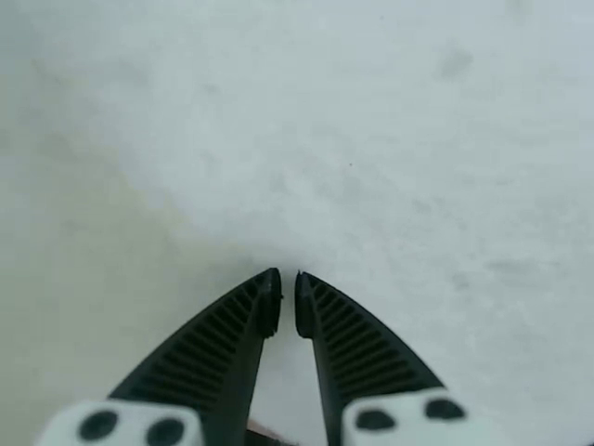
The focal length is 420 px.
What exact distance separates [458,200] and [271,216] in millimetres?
58

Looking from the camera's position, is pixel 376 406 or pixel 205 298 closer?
pixel 376 406

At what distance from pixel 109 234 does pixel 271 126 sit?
0.062 meters

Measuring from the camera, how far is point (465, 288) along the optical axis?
141 mm

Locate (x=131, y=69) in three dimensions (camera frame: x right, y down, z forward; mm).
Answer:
(-47, -42, 114)

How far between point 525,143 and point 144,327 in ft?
0.447

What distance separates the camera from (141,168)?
0.125 meters

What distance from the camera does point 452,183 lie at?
12.7cm

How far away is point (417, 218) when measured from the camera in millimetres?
131

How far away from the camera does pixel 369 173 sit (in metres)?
0.126

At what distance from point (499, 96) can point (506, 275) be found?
0.191ft

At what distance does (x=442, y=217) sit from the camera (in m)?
0.131

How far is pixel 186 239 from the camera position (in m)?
0.134

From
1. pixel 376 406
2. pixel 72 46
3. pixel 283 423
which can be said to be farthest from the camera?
pixel 283 423

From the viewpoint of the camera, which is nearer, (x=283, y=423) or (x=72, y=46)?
(x=72, y=46)

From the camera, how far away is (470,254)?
136 mm

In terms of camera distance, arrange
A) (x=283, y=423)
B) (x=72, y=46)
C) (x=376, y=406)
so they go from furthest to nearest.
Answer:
(x=283, y=423), (x=72, y=46), (x=376, y=406)

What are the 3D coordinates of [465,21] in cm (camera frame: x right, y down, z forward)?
(4.2, -5.3, 11.0)

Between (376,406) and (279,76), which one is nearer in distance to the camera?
(376,406)

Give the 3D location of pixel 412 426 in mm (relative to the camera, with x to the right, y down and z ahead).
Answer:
(19, 35, 73)

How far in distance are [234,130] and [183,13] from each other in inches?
1.26

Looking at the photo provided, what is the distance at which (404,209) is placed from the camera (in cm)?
13.0

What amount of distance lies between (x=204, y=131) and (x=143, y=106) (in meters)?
0.018
